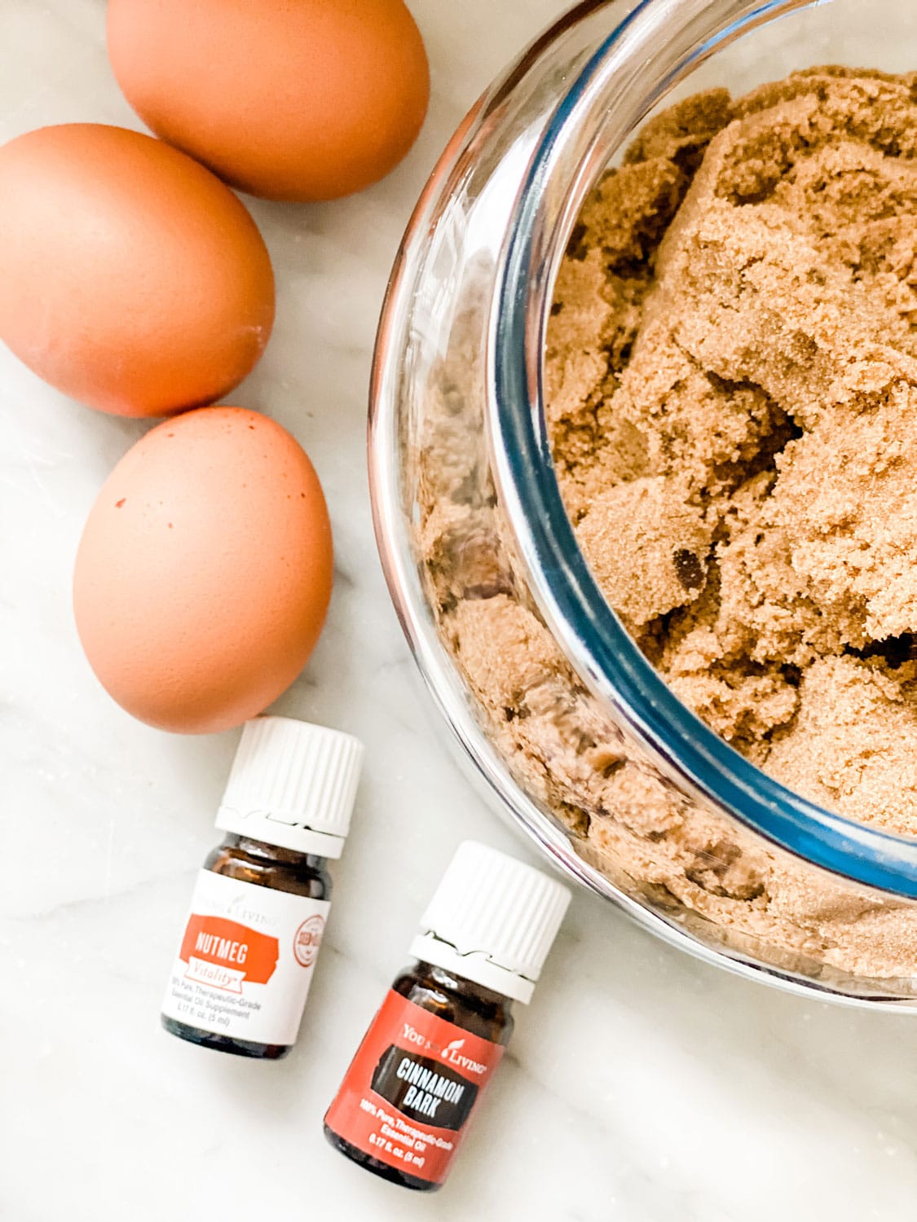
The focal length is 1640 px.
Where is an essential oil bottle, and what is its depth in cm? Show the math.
Pixel: (263, 891)
Edge pixels: (222, 1050), (310, 725)
Span in the image = √((310 - 222)² + (1050 - 725)²) = 337 px
Actual span ≈ 5.7 cm
Depth = focal length · actual span / span in the image = 1640 · 5.7 / 337 = 27.7 cm
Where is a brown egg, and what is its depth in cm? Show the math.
Pixel: (205, 571)
Edge pixels: (169, 727), (240, 407)
Span in the image = √((240 - 169)² + (727 - 407)²) = 328 px
Actual span ≈ 5.3 cm
Depth = focal length · actual span / span in the image = 1640 · 5.3 / 328 = 26.5 cm
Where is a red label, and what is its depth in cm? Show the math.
Pixel: (411, 1089)
Edge pixels: (384, 1162), (440, 1018)
Span in the image = √((440 - 384)² + (1162 - 1018)²) = 155 px
Actual span ≈ 2.6 cm
Depth = focal length · actual span / span in the image = 1640 · 2.6 / 155 = 27.5 cm
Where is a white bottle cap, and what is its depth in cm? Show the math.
Pixel: (491, 920)
Edge pixels: (476, 841), (506, 996)
Span in the image = √((506 - 476)² + (996 - 841)²) = 158 px
Actual span ≈ 2.7 cm
Depth = focal length · actual span / span in the image = 1640 · 2.7 / 158 = 28.0 cm
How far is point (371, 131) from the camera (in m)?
0.267
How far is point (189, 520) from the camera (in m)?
0.260
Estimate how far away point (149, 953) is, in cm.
29.7
